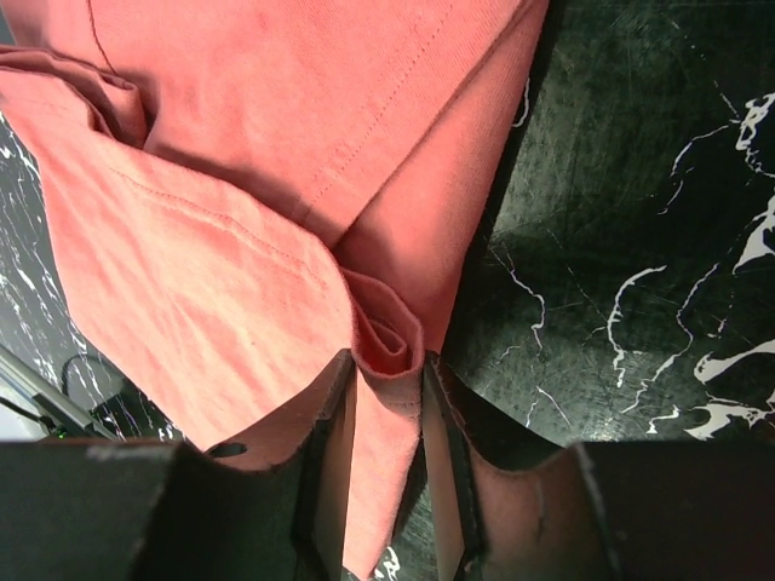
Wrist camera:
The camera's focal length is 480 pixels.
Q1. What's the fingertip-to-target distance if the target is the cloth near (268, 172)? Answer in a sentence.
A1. It's 3.0 in.

